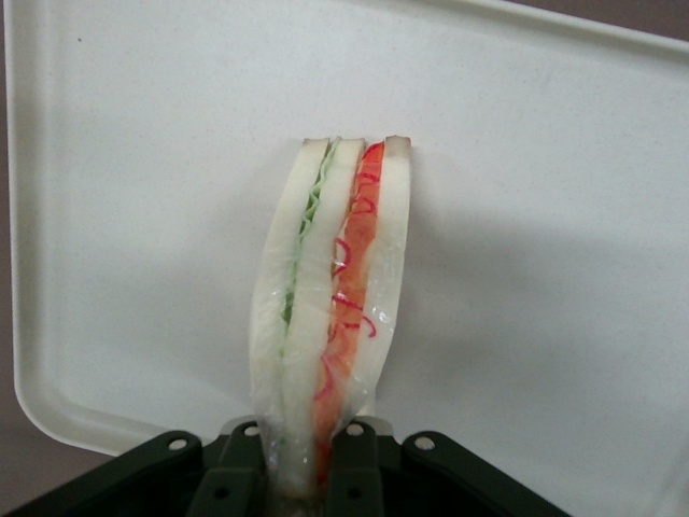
**Question:** Is the sandwich located at x=328, y=291 less than 13 inches out from the lens?
**Answer:** yes

**Question:** Is the tray located at x=538, y=215 less than 20 inches out from the lens?
**Answer:** yes

**Question:** Is the spot at x=123, y=338 less than 7 inches out from the lens?
**Answer:** no

**Question:** Is the spot at x=346, y=330 less than 8.5 inches out from the lens?
**Answer:** yes

